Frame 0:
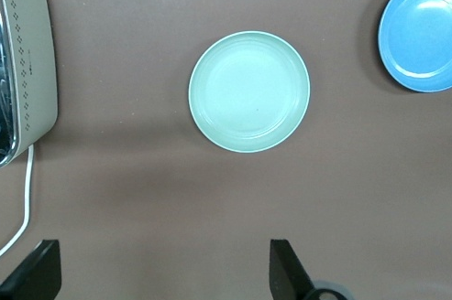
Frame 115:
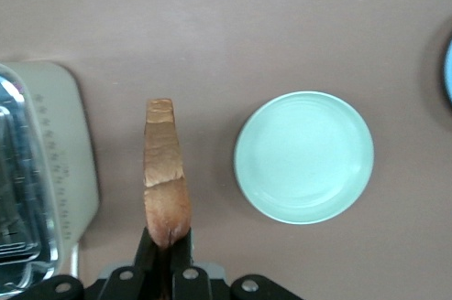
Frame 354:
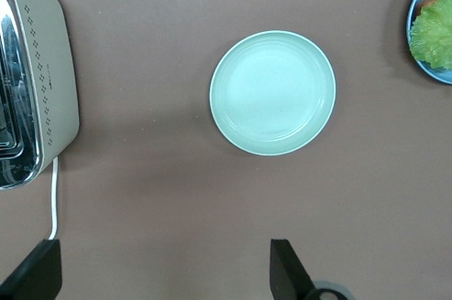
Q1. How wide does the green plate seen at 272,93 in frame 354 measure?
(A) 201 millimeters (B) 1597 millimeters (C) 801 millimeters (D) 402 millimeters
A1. (A) 201 millimeters

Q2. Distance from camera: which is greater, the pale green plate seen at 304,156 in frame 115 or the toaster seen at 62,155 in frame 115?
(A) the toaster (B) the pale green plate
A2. (B) the pale green plate

